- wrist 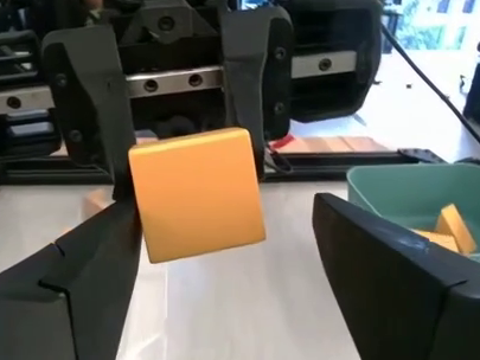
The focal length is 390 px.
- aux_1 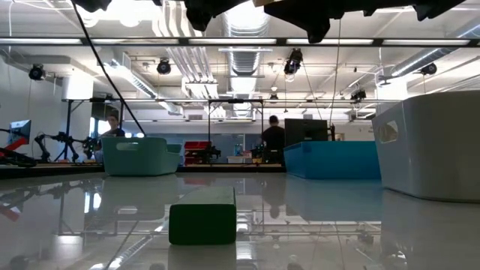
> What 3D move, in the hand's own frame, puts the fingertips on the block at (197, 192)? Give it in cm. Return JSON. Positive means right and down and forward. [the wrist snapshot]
{"right_cm": -1.1, "down_cm": -1.3, "forward_cm": -1.3}
